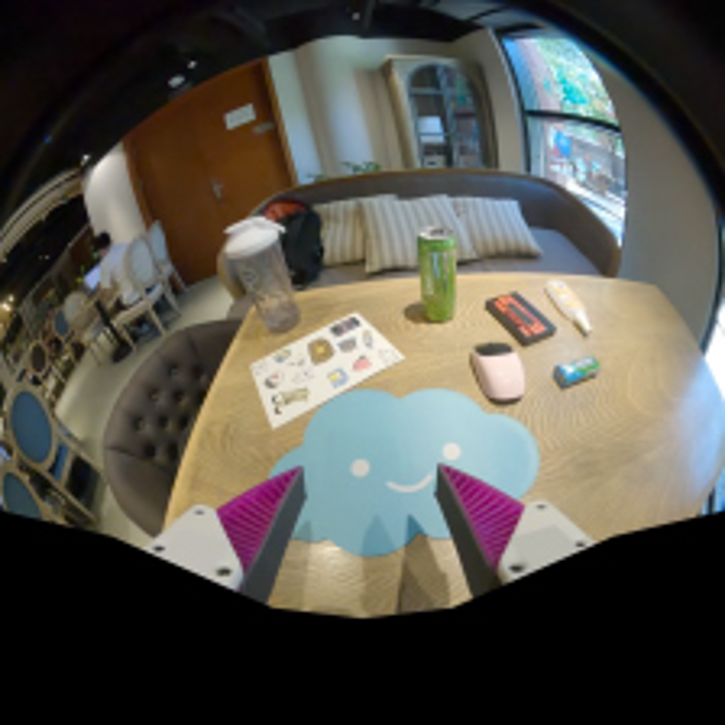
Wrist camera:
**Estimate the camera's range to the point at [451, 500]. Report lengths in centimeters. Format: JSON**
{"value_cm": 11.6}

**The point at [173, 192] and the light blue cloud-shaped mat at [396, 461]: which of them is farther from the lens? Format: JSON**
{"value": "point at [173, 192]"}

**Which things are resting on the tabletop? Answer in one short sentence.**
There is a clear tumbler with a white lid, a sticker sheet, a green can, a black and red item, a white tube-like item, a small blue and green cylinder, a pink and black mouse-like item and a blue cloud-shaped mat.

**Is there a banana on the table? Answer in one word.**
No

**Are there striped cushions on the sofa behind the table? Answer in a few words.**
Yes, striped cushions

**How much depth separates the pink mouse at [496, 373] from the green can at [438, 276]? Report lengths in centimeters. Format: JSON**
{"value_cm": 6.6}

